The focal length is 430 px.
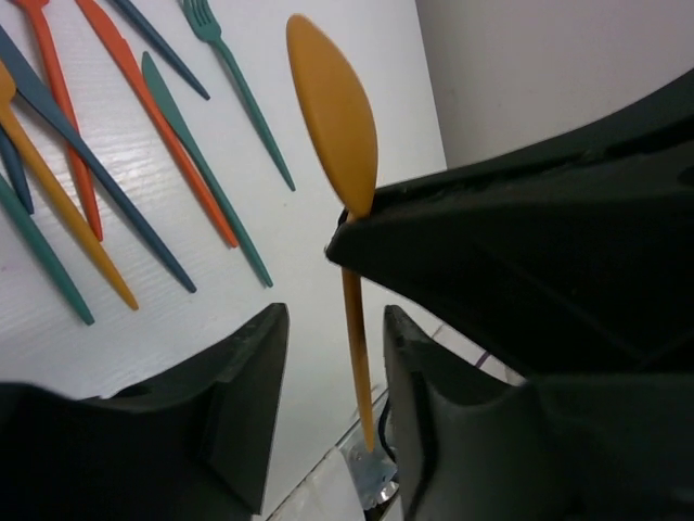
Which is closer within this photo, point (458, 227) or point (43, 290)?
point (458, 227)

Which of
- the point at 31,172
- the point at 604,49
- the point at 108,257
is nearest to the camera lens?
the point at 31,172

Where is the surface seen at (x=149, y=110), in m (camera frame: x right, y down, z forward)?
(-0.132, -0.103, 0.276)

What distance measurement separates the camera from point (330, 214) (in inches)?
16.28

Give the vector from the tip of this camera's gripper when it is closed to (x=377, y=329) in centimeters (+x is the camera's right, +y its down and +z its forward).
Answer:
(3.7, 5.3, 32.1)

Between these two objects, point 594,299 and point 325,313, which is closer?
point 594,299

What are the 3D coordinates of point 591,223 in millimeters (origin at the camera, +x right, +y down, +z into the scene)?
(48, -9, 84)

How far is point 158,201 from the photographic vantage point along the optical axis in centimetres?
28.3

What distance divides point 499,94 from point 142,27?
18.68 inches

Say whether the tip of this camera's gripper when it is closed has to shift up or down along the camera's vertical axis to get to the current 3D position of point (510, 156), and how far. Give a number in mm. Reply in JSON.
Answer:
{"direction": "up", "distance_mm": 44}

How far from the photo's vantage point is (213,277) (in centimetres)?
31.5

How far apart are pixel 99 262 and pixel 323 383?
9.04 inches

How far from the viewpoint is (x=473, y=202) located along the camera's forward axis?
96 mm

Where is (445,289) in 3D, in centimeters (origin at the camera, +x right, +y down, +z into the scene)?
(2.5, 0.6, 11.0)

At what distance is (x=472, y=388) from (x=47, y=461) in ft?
0.204

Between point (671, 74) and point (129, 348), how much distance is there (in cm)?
60.4

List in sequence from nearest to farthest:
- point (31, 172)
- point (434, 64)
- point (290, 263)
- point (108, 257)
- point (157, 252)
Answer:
1. point (31, 172)
2. point (108, 257)
3. point (157, 252)
4. point (290, 263)
5. point (434, 64)

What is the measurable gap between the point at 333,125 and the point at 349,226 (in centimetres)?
2.7

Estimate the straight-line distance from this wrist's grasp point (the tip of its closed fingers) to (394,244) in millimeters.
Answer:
52

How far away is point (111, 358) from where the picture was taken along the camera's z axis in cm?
26.1

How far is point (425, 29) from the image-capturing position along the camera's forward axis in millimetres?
607

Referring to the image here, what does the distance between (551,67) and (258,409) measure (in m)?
0.591

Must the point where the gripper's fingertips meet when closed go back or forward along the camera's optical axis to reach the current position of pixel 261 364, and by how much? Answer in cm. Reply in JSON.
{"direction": "back", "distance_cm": 4.5}

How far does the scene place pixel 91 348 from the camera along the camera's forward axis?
252 mm

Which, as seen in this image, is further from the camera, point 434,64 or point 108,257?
point 434,64

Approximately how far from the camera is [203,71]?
308mm

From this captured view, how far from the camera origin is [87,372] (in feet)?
0.821
